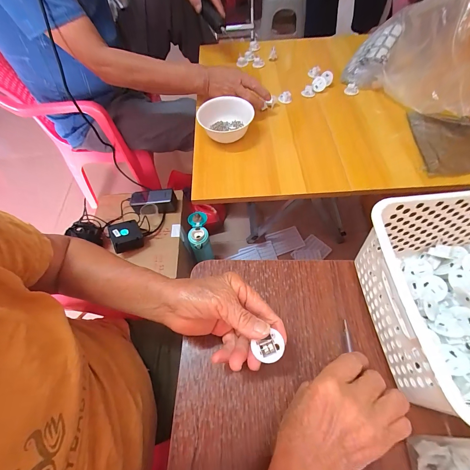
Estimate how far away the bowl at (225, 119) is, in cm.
53.9
